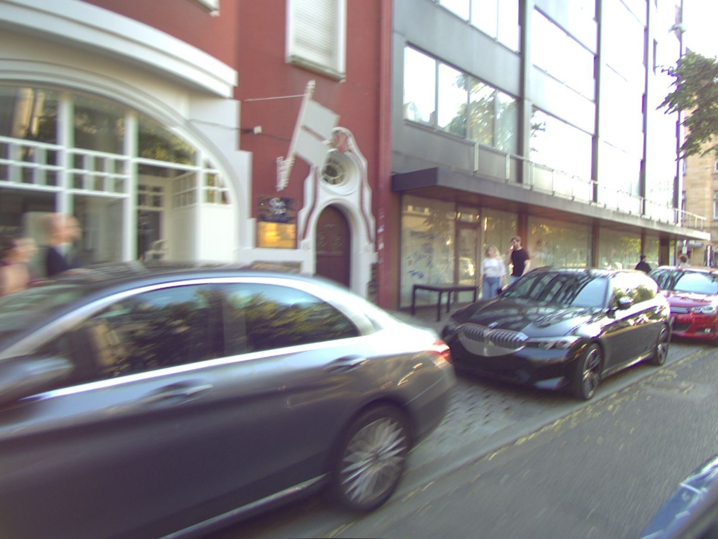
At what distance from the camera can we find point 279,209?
8015 millimetres

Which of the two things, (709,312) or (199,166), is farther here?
(709,312)

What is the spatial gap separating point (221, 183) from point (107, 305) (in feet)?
19.2

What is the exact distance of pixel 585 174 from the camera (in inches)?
693

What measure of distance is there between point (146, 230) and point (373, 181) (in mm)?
4635

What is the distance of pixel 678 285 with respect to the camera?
10.0 metres

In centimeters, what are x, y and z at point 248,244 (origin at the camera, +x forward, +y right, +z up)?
(764, -193, 43)

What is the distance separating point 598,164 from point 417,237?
454 inches

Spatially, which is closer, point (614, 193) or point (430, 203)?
point (430, 203)

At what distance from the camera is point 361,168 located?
9.35 m

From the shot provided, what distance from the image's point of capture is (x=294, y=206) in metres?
8.22

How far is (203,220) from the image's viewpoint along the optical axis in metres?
7.10

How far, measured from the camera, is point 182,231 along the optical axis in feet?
25.2

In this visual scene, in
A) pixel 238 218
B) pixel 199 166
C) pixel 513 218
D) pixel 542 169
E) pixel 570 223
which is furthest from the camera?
pixel 570 223

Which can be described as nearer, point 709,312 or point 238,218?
point 238,218

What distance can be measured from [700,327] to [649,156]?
1675 centimetres

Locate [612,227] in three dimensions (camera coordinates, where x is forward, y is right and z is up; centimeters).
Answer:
(1956, 1079, 170)

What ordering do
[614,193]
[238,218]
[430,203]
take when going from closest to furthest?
[238,218], [430,203], [614,193]

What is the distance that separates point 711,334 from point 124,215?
36.1 feet

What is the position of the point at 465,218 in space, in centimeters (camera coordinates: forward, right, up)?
(1226, 287, 135)

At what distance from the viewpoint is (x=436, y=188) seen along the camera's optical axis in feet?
32.6

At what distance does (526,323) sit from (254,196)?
4859 millimetres

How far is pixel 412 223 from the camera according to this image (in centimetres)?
1077
